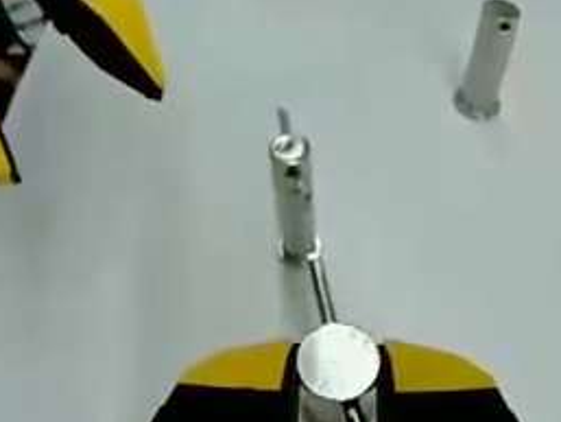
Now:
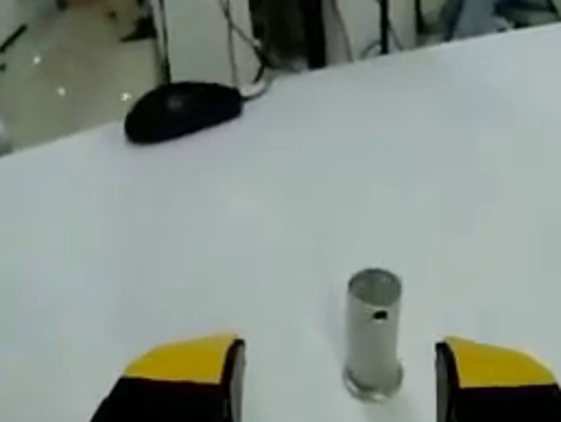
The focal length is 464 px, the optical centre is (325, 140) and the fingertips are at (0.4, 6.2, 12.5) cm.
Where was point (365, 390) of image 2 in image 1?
[473, 110]
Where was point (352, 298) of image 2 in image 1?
[482, 16]
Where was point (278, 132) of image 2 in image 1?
out of view
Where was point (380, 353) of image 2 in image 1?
[488, 83]
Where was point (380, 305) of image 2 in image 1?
[506, 17]
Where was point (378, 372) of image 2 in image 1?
[484, 99]
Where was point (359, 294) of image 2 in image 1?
[489, 12]
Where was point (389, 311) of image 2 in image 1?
[511, 26]
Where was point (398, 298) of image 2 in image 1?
[516, 21]
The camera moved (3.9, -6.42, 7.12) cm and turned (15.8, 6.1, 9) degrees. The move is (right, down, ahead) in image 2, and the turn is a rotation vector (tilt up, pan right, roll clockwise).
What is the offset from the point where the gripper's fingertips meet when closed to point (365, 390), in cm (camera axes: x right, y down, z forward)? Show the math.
Match in image 1: (473, 110)
Lens distortion: too large to triangulate
Depth by eye ~ 17.6 cm
Right of the camera ~ 1.7 cm
Down from the camera ~ 10.6 cm
From the fingertips = (right, down, depth) - fingertips = (1.7, 10.6, 17.6) - (0.4, 6.2, 12.5) = (1.3, 4.4, 5.1) cm
Between the fingers? no
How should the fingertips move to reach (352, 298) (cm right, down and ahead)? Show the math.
Match in image 1: (482, 16)
Lens distortion: too large to triangulate
Depth by eye ~ 15.3 cm
Right of the camera ~ 0.9 cm
Down from the camera ~ 5.5 cm
From the fingertips = (right, down, depth) - fingertips = (0.9, 5.5, 15.3) - (0.4, 6.2, 12.5) = (0.5, -0.7, 2.8) cm
Between the fingers? no
